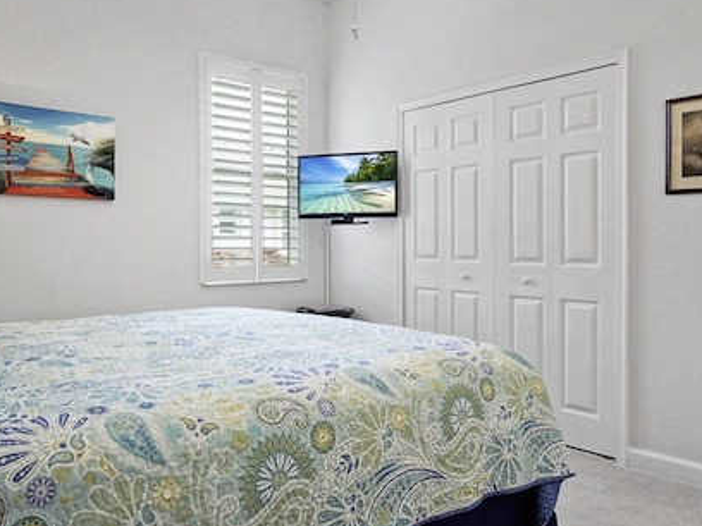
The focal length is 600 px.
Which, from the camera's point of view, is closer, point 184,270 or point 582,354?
point 582,354

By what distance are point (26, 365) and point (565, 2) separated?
10.6 feet

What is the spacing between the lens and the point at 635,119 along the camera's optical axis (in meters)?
3.16

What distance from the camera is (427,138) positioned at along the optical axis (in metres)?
4.12

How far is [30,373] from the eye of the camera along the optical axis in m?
1.57

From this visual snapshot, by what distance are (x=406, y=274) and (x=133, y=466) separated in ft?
10.8

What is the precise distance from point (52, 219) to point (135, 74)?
107 centimetres

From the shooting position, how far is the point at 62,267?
3.46 meters

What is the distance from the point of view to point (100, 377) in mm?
1556

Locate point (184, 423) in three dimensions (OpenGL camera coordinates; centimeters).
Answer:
(-35, -34, -127)

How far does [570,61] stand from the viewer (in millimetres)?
3389

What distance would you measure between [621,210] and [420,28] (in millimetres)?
1860

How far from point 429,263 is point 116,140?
2198mm

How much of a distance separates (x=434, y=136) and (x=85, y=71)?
2257 mm

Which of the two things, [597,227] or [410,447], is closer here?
[410,447]

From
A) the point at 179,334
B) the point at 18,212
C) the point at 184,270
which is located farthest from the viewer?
the point at 184,270

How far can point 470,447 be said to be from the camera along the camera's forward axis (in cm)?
179

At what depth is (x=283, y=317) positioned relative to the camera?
2784mm

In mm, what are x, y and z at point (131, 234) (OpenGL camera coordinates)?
(-1401, 182, -3762)

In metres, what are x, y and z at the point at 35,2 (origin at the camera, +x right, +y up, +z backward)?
(-1.81, 1.50, -3.30)

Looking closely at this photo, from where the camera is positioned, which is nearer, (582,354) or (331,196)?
(582,354)

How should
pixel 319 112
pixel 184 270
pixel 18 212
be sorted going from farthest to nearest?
1. pixel 319 112
2. pixel 184 270
3. pixel 18 212

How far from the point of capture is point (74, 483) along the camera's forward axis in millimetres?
1061
